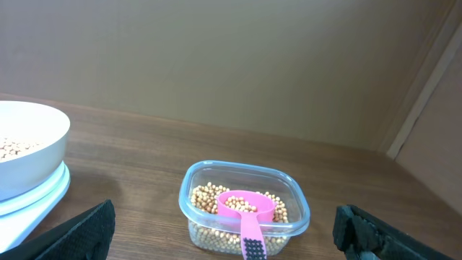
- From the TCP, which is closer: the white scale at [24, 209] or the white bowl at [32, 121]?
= white scale
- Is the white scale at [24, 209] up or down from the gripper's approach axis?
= down
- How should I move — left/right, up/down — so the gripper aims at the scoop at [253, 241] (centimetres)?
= 2.1 to the right, 10.7 down
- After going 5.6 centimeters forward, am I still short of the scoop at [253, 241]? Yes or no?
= Yes
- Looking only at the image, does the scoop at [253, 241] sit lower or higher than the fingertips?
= Lower
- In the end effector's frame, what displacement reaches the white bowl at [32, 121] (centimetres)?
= 28.9 to the left, 5.9 down, 24.0 forward
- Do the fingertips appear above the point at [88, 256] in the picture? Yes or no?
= Yes
